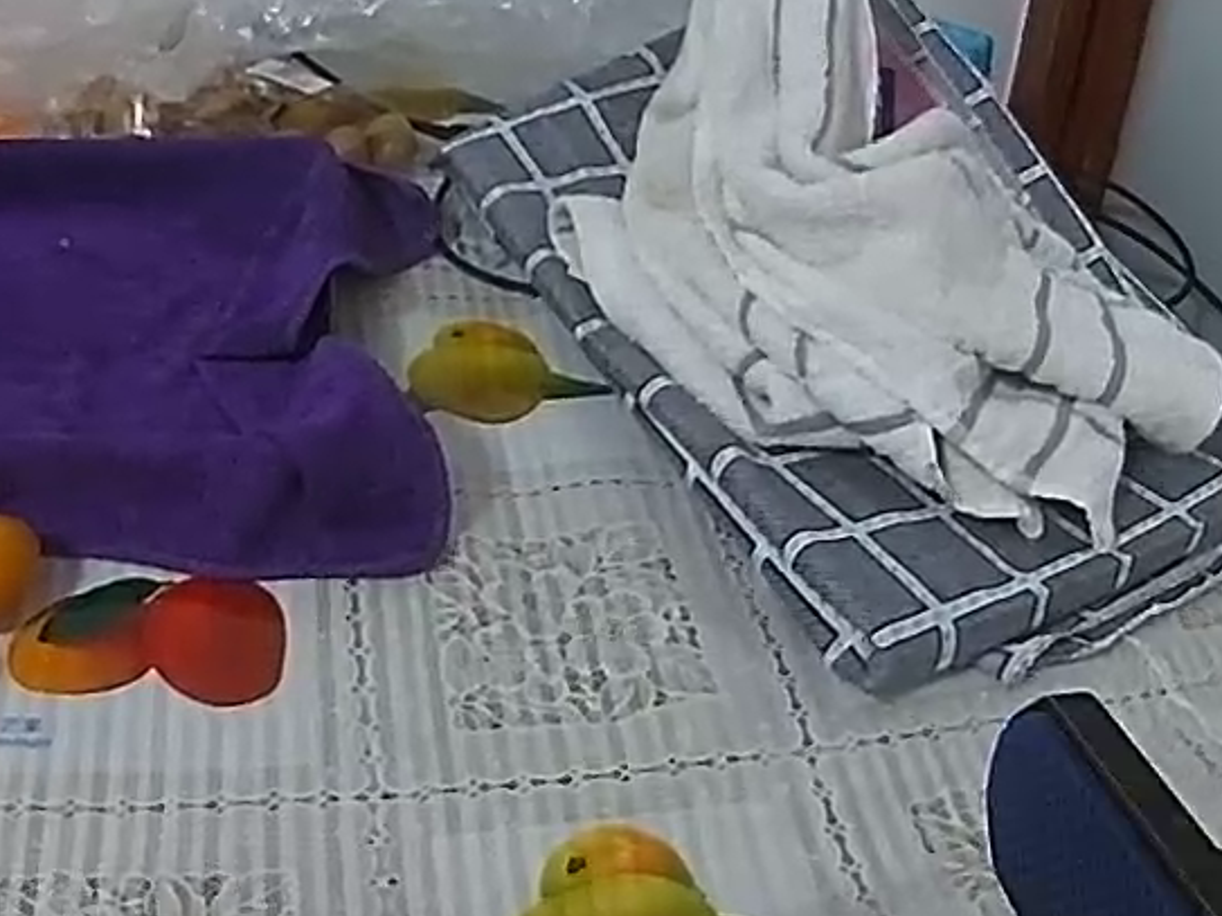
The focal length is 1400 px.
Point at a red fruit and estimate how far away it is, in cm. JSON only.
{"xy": [217, 635], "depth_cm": 40.3}
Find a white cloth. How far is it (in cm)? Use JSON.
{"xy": [840, 289], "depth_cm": 43.8}
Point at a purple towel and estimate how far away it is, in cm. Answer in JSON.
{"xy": [77, 340], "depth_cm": 51.8}
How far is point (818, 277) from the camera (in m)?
0.45
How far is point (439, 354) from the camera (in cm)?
52.6
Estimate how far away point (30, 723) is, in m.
0.37
